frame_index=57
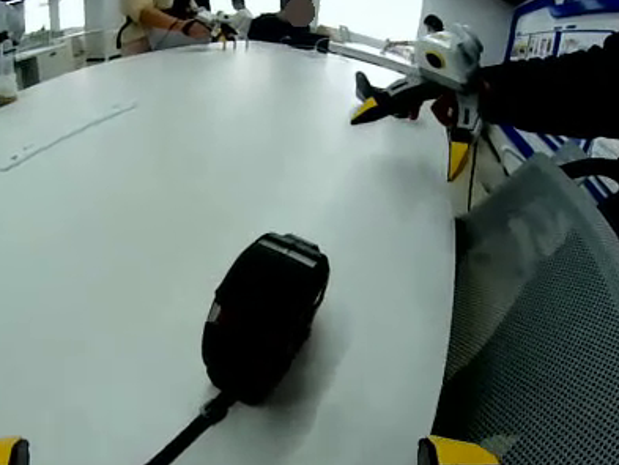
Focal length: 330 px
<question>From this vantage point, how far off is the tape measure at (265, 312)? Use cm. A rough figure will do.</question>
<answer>15 cm.</answer>
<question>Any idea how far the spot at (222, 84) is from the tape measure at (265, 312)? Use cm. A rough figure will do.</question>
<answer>75 cm.</answer>
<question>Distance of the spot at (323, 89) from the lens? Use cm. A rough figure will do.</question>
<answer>87 cm.</answer>
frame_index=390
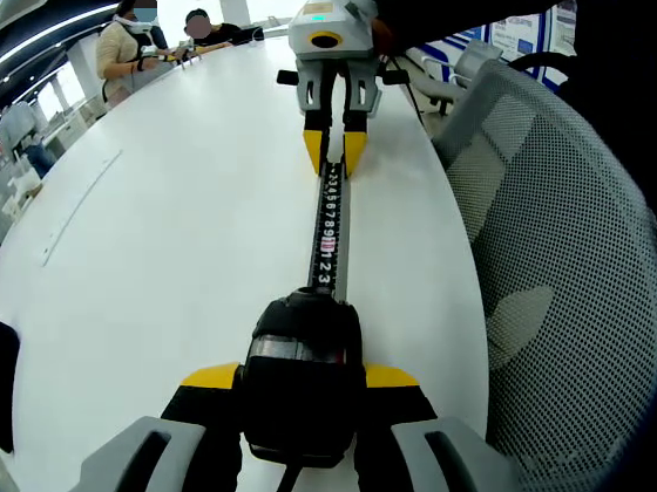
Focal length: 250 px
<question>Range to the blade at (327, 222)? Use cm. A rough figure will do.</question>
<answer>22 cm.</answer>
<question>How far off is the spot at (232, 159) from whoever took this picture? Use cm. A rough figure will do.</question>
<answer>29 cm.</answer>
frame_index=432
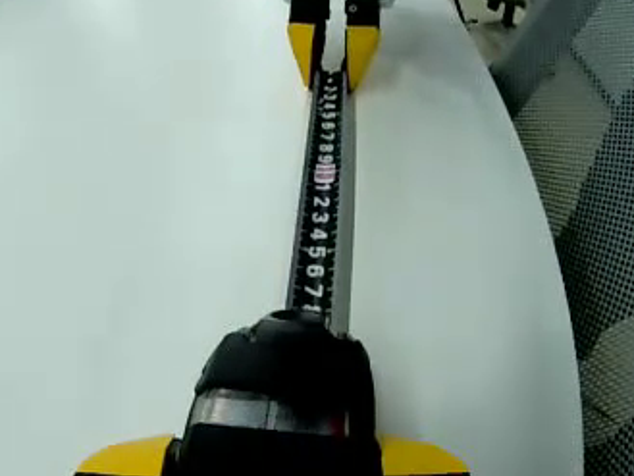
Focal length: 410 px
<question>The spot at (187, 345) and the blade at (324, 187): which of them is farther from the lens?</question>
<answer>The blade at (324, 187).</answer>
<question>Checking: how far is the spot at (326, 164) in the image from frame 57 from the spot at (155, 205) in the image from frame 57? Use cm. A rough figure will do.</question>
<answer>25 cm.</answer>
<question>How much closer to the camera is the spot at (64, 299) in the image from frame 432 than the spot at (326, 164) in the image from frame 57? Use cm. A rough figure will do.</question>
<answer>28 cm.</answer>
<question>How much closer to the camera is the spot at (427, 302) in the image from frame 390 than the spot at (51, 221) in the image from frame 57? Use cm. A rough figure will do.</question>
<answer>8 cm.</answer>
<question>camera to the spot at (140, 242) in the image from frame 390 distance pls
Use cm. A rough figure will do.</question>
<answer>22 cm.</answer>
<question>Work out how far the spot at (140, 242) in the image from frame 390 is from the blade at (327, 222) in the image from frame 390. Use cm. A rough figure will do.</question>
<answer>21 cm.</answer>
